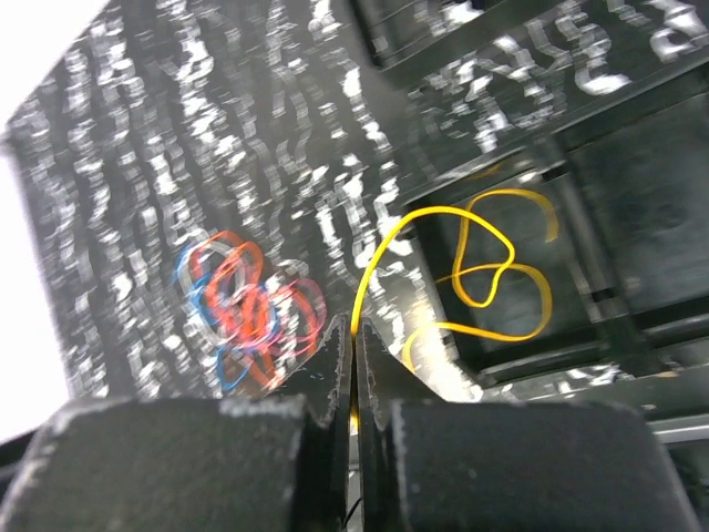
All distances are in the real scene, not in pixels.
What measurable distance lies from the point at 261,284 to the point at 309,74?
0.822 ft

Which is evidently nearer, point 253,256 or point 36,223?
point 253,256

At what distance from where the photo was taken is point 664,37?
32.5 cm

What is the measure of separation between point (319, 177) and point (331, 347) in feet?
1.298

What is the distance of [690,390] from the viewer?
13.55 inches

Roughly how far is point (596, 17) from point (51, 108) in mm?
840

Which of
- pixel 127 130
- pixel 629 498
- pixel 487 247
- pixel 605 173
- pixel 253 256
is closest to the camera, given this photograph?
pixel 629 498

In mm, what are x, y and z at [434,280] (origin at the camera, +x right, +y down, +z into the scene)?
(63, 8, 362)

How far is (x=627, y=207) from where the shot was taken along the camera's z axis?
13.46 inches

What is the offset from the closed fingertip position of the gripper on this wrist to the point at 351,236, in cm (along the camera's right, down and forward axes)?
(-0.6, -5.6, 32.2)

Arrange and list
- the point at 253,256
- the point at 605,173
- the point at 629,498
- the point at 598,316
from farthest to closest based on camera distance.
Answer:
the point at 253,256, the point at 605,173, the point at 598,316, the point at 629,498

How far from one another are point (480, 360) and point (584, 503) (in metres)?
0.371

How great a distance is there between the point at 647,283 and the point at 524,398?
143 mm

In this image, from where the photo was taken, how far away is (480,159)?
0.322 metres

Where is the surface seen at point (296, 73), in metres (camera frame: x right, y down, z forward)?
(-0.071, -0.225, 0.492)

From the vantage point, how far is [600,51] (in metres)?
0.345

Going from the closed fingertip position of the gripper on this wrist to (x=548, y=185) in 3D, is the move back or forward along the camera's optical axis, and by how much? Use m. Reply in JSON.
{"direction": "forward", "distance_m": 0.151}

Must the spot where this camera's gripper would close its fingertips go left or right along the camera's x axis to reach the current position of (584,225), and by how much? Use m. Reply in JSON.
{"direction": "right", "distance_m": 0.154}

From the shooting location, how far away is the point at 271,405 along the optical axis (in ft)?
0.117

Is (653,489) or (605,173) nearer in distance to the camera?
(653,489)

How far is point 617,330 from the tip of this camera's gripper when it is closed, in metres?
0.233

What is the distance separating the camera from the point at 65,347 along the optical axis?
2.559 feet

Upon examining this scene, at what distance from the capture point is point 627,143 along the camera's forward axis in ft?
1.110

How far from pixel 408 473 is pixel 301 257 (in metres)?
0.478

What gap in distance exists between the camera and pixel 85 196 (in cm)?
71.6

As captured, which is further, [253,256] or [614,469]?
[253,256]

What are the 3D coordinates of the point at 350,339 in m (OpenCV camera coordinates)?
(-0.002, 0.019, 0.120)
